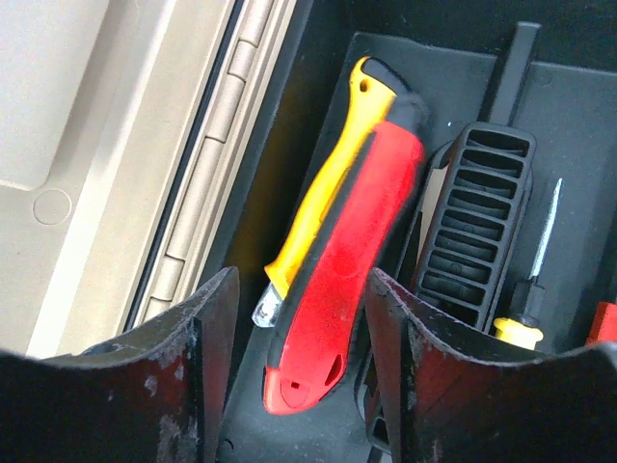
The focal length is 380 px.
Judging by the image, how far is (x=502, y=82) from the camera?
0.551 feet

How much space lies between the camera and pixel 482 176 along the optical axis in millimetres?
137

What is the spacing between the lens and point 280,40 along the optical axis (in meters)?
0.177

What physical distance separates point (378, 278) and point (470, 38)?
0.450 ft

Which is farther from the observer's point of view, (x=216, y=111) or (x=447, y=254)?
(x=216, y=111)

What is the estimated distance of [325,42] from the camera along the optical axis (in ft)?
0.624

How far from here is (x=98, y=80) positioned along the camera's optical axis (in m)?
0.155

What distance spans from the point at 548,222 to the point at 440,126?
2.71 inches

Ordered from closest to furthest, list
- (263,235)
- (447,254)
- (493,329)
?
(447,254), (493,329), (263,235)

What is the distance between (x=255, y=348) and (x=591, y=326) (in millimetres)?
158

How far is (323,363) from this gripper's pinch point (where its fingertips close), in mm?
46

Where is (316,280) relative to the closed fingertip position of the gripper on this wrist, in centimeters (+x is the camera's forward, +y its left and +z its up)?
(1.9, -0.6, -0.3)

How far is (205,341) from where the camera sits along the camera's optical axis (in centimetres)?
10.0

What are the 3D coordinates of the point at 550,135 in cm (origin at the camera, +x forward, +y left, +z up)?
(17.8, -11.6, 4.6)

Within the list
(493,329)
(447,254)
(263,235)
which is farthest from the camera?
(263,235)

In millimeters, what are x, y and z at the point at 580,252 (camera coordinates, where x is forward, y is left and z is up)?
(168, -123, -9)

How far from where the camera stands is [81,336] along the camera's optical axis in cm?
16.9

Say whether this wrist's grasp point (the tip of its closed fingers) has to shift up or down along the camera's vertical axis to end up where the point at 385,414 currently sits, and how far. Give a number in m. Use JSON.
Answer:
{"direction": "down", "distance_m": 0.039}

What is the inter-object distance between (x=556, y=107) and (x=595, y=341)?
0.108 metres

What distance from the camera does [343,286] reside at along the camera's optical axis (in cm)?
16.9

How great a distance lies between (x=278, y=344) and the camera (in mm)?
169

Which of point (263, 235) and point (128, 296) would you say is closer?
point (128, 296)

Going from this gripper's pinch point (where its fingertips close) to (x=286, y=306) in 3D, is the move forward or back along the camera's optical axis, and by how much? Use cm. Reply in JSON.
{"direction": "forward", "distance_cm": 2.2}

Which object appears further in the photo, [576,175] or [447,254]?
[576,175]

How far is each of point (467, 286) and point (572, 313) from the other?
69 mm

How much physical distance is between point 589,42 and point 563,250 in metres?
0.092

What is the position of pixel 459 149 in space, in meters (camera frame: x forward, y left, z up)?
(0.141, -0.057, 0.031)
